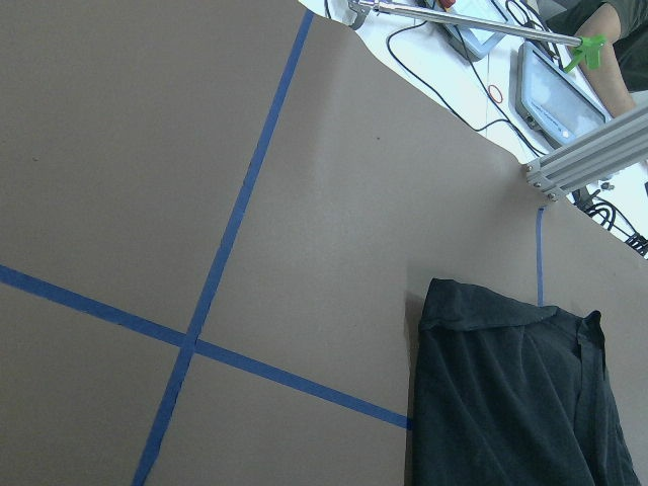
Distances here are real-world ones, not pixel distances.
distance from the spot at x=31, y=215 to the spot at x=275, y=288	181 millimetres
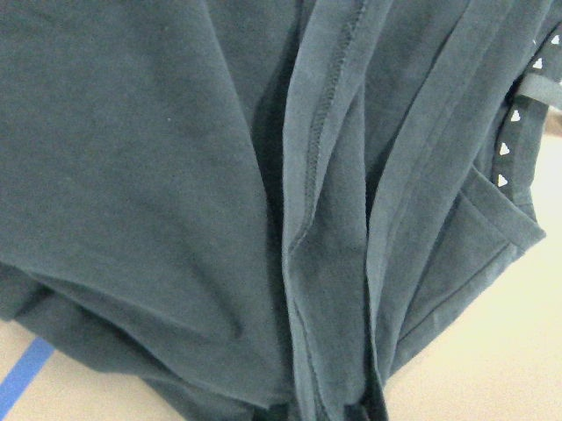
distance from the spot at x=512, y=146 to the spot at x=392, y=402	155 millimetres
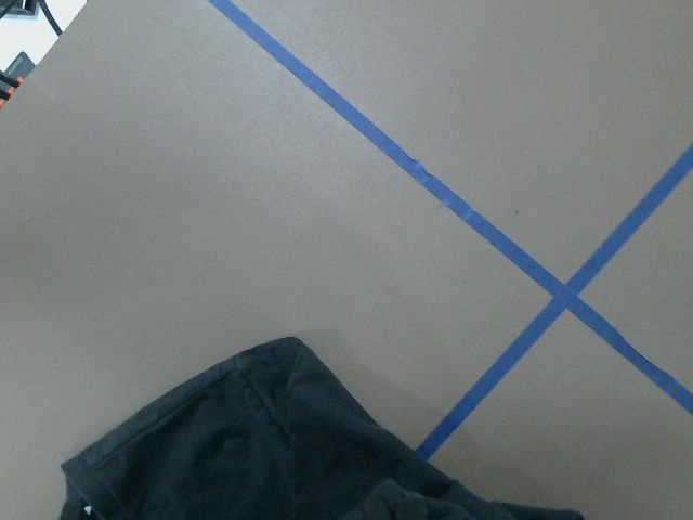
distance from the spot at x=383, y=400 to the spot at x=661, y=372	170 millimetres
